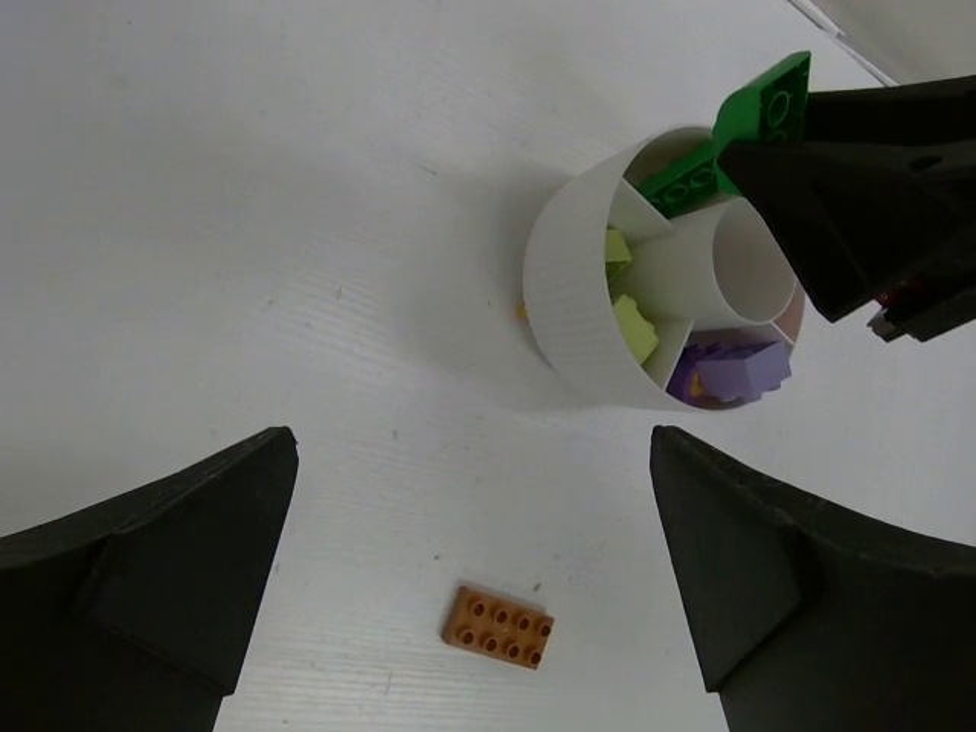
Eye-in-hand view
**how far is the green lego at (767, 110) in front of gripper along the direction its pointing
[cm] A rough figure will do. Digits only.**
14

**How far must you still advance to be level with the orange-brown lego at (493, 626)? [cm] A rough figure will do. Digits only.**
2

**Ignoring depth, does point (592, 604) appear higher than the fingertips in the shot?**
nope

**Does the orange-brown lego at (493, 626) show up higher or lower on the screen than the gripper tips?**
lower

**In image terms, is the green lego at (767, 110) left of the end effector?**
nope

